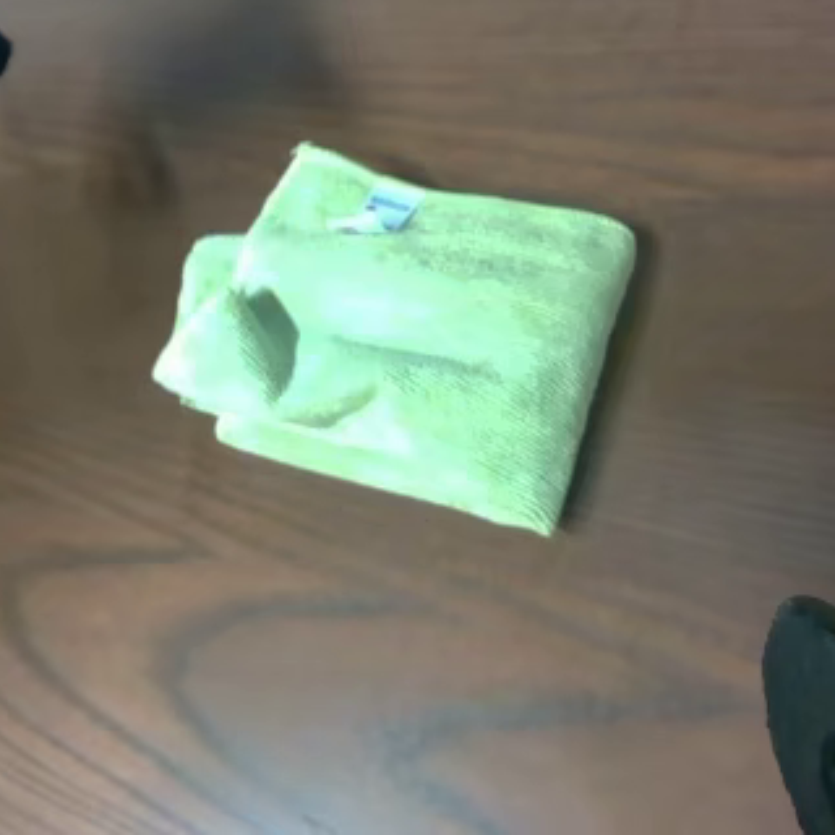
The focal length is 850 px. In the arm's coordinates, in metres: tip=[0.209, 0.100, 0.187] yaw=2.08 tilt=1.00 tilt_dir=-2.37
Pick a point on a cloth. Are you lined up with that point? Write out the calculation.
Cloth: at (384, 353)
Spot straight below the gripper: (581, 779)
Gap right in the image ≈ -0.041 m
Gap up in the image ≈ 0.129 m
Image right, in the arm's axes = (cos(yaw), sin(yaw)) = (cos(2.08), sin(2.08)) = (-0.487, 0.873)
Image up, in the arm's axes = (-sin(yaw), cos(yaw)) = (-0.873, -0.487)
Move = gap right · image right + gap up · image up = -0.041 · (-0.487, 0.873) + 0.129 · (-0.873, -0.487) = (-0.093, -0.099) m
Goal = tip + move = (0.209, 0.100) + (-0.093, -0.099) = (0.116, 0.001) m
Distance to move = √((-0.093)² + (-0.099)²) = 0.136 m
Lined up (within 0.02 m)? 0.136 ≥ 0.02, so no
